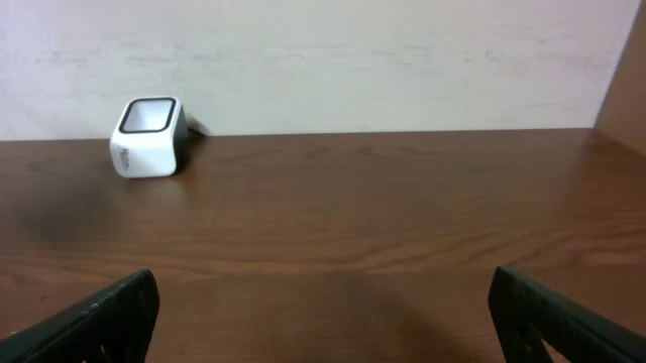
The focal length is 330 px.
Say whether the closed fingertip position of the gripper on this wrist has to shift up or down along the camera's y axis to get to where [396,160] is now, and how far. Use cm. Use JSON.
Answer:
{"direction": "up", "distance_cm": 6.7}

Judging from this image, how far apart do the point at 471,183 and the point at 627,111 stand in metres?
0.361

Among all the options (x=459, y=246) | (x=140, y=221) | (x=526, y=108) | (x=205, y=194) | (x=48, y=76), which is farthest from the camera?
(x=526, y=108)

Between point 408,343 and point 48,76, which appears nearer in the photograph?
point 408,343

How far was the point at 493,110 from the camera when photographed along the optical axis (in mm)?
614

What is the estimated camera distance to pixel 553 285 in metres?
0.309

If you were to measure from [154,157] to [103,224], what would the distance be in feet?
0.378

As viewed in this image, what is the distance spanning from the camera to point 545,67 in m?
0.577

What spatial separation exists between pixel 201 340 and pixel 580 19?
28.26 inches

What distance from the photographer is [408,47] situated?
21.55 inches

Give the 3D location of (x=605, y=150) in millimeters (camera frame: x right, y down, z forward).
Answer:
(492, -51, 560)

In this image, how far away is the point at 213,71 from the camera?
548 millimetres

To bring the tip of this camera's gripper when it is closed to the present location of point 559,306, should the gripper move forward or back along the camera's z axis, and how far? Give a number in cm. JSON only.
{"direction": "back", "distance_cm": 2.4}

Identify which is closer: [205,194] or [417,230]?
[417,230]

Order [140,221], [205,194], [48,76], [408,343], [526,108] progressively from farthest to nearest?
[526,108] > [48,76] > [205,194] > [140,221] > [408,343]

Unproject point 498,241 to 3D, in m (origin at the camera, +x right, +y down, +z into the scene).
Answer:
(0.200, 0.069, 0.366)

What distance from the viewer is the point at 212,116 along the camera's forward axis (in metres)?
0.591

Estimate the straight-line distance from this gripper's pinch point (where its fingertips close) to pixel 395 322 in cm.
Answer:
21.4

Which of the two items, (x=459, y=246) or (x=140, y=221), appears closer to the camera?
(x=459, y=246)

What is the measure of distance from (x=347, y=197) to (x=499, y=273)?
35.4 cm

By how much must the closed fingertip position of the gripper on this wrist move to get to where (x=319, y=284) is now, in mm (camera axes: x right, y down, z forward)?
(0, 66, 221)

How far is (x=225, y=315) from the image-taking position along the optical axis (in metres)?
0.288

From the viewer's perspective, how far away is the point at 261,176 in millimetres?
497

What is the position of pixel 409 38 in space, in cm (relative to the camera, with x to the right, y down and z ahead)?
(14.8, -23.4, 54.0)

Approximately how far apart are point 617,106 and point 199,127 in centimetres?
76.4

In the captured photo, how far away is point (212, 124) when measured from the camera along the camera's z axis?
1.966 ft

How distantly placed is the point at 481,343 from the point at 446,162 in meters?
0.320
